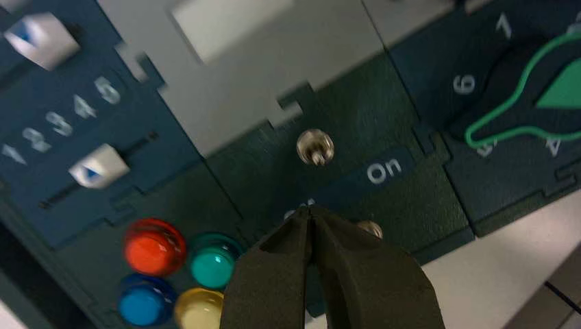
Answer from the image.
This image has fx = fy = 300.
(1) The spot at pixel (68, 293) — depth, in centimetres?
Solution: 16.4 centimetres
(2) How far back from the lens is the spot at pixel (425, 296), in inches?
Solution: 2.7 inches
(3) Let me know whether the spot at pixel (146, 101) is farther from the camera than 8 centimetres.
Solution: yes
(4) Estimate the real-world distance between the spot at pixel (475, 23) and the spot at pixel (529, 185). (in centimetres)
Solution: 8.3 centimetres
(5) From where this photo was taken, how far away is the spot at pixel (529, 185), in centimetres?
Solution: 14.6 centimetres
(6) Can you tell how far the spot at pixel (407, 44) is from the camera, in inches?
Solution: 5.2 inches
